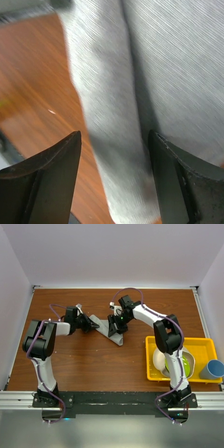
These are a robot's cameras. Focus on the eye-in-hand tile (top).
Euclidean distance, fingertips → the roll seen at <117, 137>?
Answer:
1 inch
